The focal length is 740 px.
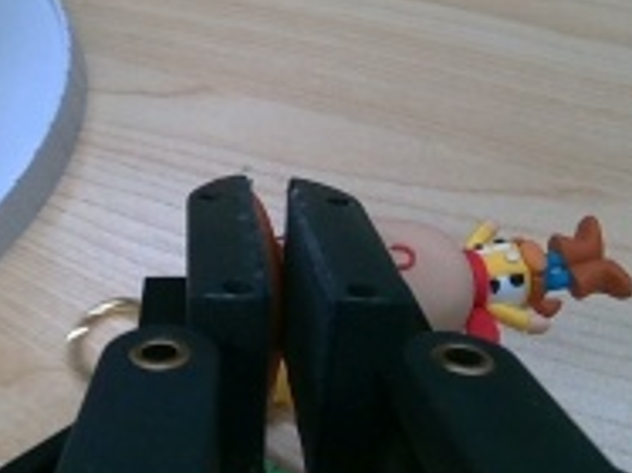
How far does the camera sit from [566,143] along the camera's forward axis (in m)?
0.21

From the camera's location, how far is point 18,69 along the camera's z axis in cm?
21.2

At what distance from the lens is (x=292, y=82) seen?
0.732ft

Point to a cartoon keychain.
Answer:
(508, 278)

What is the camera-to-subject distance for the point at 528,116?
0.21 meters

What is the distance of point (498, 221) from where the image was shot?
0.642ft

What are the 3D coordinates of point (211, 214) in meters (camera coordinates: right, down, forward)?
(-0.015, -0.003, 0.100)

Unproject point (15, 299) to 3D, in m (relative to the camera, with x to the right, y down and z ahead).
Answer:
(-0.080, 0.017, 0.187)

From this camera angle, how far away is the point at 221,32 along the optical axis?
0.774 feet

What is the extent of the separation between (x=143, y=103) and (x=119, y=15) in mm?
43

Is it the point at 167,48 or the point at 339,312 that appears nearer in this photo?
the point at 339,312

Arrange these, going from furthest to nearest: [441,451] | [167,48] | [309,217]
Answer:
1. [167,48]
2. [309,217]
3. [441,451]

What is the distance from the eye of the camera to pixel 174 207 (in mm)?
201

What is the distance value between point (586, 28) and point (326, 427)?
0.617 ft

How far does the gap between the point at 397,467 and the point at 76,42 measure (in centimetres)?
19.1

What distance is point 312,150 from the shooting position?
8.26 inches

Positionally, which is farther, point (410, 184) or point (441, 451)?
point (410, 184)

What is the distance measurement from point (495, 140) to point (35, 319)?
0.13m
